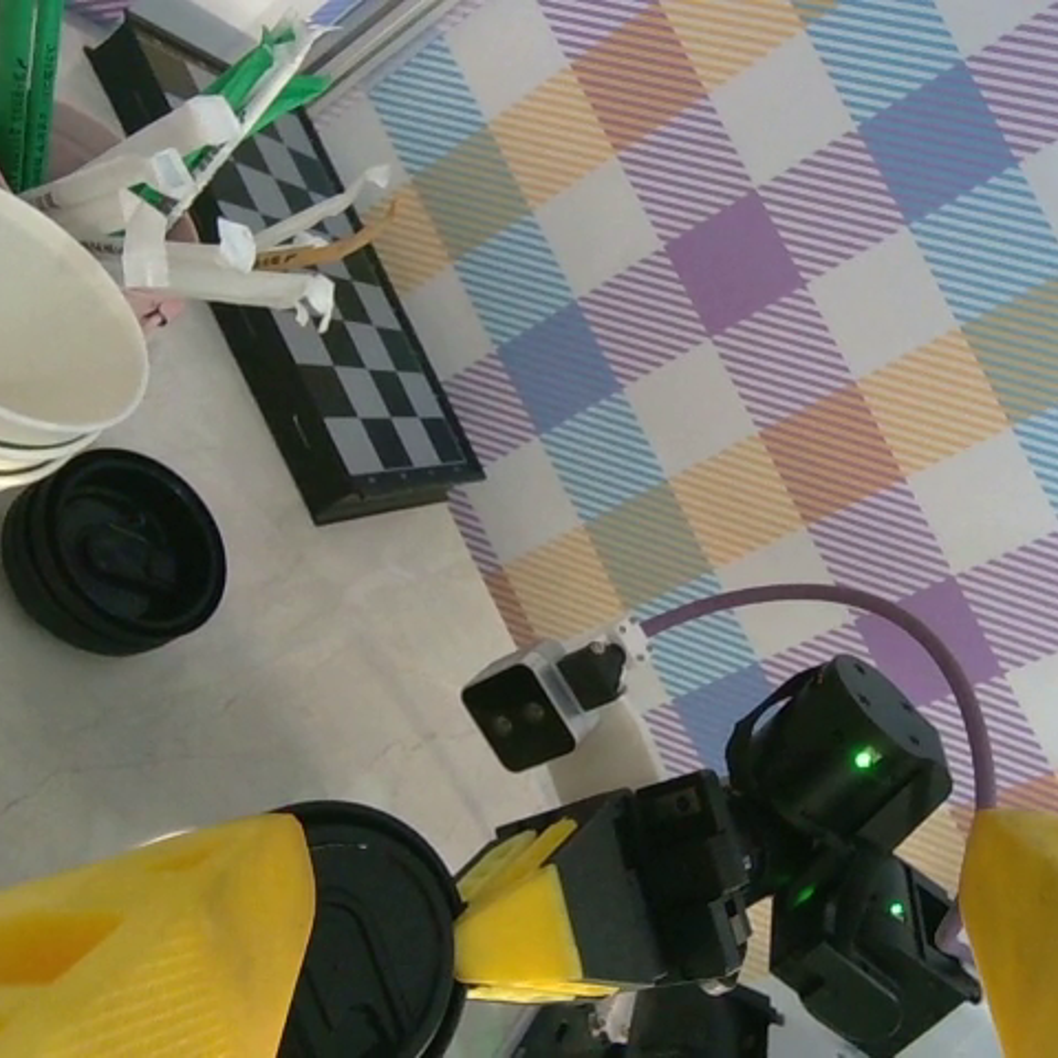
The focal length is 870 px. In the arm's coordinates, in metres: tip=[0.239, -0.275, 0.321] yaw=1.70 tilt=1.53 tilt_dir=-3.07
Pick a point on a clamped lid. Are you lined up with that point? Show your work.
Clamped lid: at (364, 904)
Where the gripper would land, going straight down: left of the image
Gap right in the image ~ 0.074 m
Gap up in the image ~ 0.094 m
Image right, in the arm's axes = (cos(yaw), sin(yaw)) = (cos(1.70), sin(1.70)) = (-0.129, 0.992)
Image up, in the arm's axes = (-sin(yaw), cos(yaw)) = (-0.992, -0.129)
Move = gap right * image right + gap up * image up = 0.074 * (-0.129, 0.992) + 0.094 * (-0.992, -0.129) = (-0.103, 0.061) m
Goal = tip + move = (0.239, -0.275) + (-0.103, 0.061) = (0.136, -0.214) m
Length of the move = sqrt((-0.103)**2 + 0.061**2) = 0.120 m
Lined up (within 0.02 m)? 0.120 >= 0.02, so no
